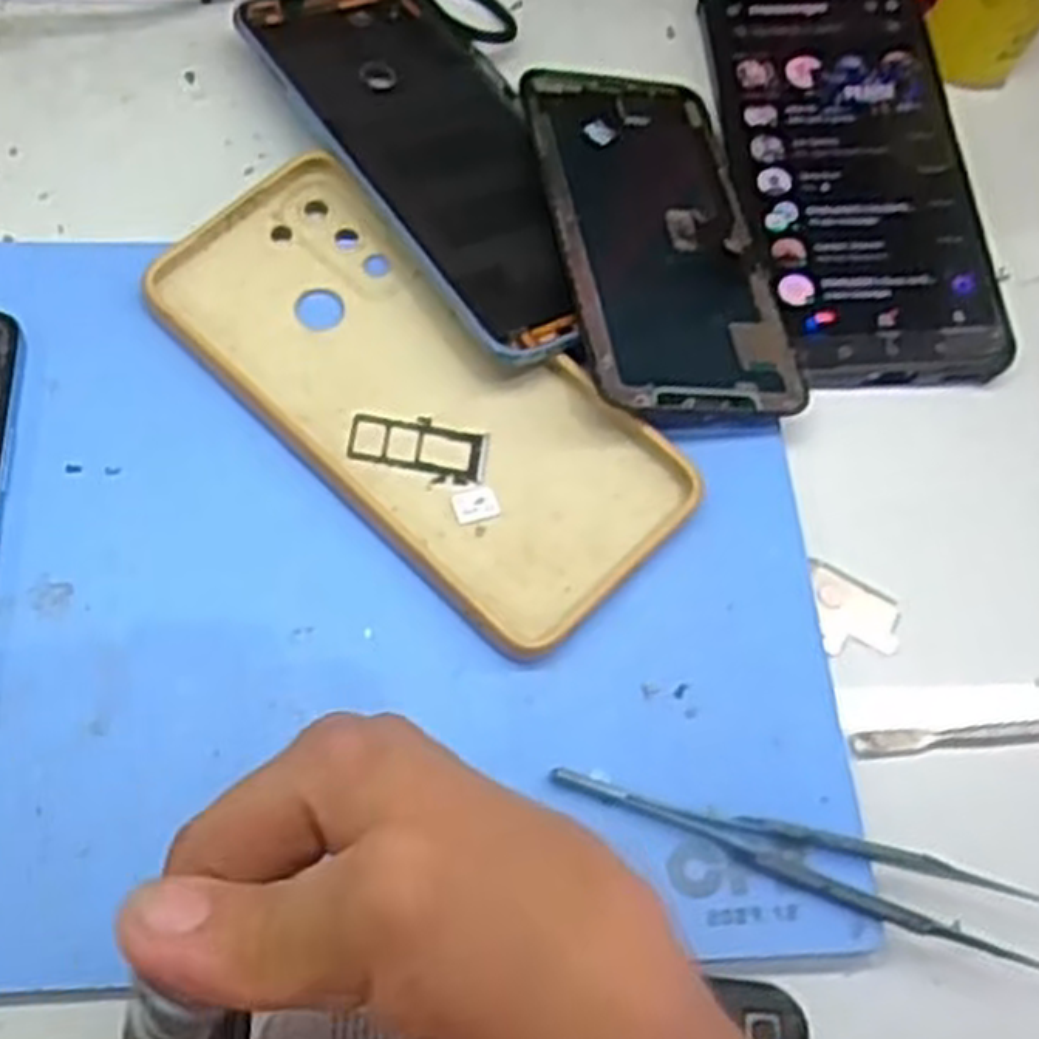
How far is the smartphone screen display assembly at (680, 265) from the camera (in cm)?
39.4
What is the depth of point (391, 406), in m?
0.366
